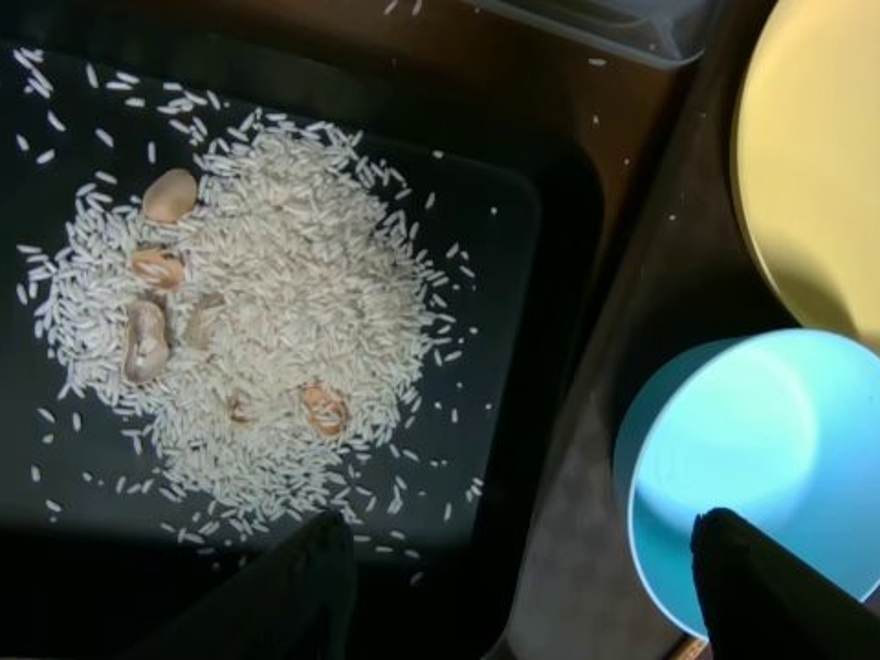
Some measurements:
- How far to go forward till I'm level with the light blue bowl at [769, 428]? No need to be exact.
- Looks like 142 mm.
- After going 100 mm forward, am I still short of the black tray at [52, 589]?
- No
- What lateral offset do the fingertips have to make up to be aligned with the black tray? No need to be exact.
- Looks like 156 mm left.
